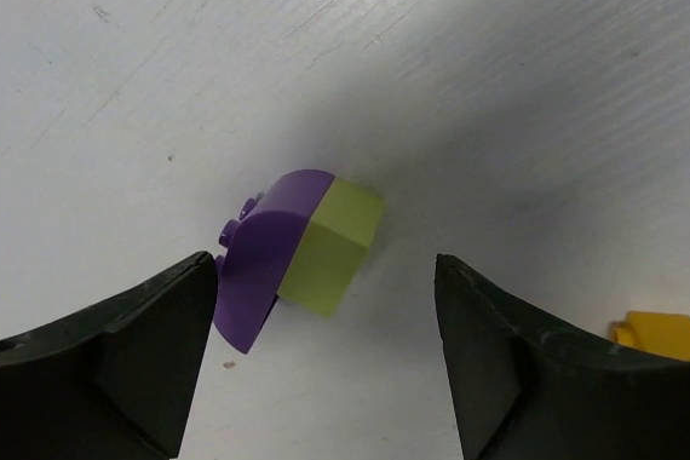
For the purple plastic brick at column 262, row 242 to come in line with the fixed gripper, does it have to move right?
yes
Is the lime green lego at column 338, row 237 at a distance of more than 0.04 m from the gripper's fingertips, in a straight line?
no
